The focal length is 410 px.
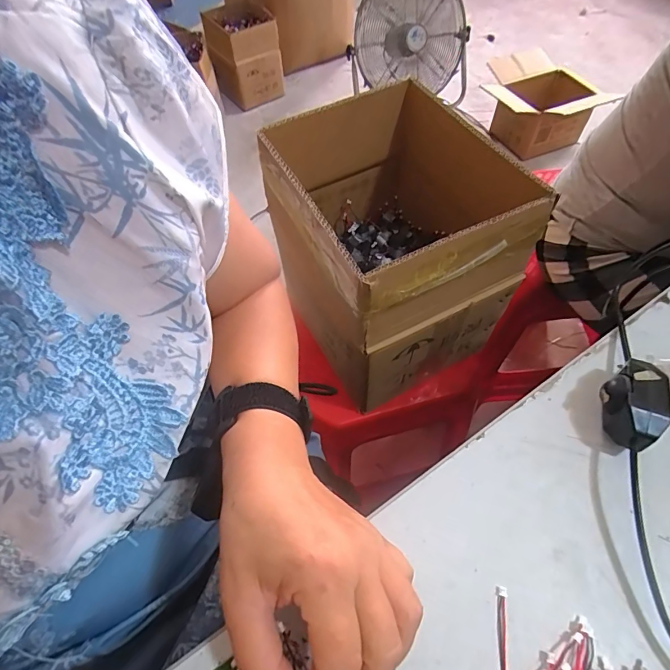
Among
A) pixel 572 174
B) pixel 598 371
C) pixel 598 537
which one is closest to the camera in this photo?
pixel 598 537

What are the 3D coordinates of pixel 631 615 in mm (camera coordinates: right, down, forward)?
(160, 151, 223)

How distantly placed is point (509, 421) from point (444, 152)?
15.53 inches

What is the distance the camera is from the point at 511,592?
0.230 meters

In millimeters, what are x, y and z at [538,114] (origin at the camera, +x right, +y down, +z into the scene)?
(745, -804, 1510)

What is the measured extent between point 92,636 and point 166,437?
0.234 meters

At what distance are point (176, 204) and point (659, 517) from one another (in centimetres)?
32.0

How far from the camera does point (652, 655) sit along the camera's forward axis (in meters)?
0.213

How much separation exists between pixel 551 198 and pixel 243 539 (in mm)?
410

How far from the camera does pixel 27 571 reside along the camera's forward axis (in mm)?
179

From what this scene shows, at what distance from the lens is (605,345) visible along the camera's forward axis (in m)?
0.307

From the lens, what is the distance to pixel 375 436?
25.35 inches

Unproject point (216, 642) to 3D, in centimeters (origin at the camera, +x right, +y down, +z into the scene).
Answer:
(-6.4, 16.6, 22.3)

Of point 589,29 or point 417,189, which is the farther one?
point 589,29

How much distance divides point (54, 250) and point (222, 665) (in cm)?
22.2

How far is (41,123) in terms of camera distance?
0.493ft

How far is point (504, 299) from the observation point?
533 mm

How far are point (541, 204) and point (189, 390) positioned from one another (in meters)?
0.378

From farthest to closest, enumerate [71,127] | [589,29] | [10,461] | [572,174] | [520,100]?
[589,29], [520,100], [572,174], [10,461], [71,127]

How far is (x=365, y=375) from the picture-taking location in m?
0.507

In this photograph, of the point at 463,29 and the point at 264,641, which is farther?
the point at 463,29

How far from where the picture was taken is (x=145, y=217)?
0.179 meters
